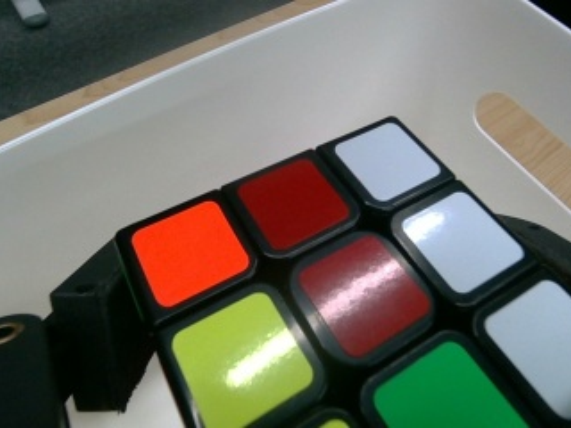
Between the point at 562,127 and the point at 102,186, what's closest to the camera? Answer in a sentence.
In the comparison between the point at 562,127 and the point at 102,186, the closer to the camera is the point at 102,186.

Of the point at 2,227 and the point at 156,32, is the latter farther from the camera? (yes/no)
Yes.

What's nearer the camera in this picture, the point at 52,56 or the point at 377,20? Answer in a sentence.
Comparing the point at 52,56 and the point at 377,20, the smaller distance from the camera belongs to the point at 377,20.

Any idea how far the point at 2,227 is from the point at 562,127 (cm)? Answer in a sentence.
The segment joining the point at 2,227 and the point at 562,127 has a length of 22.3cm.

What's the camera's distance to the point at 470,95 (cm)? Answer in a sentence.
The photo places the point at 470,95 at a depth of 19.7cm.

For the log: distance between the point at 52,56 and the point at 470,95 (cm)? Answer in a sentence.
The point at 470,95 lies at a distance from the point at 52,56 of about 127.6cm.

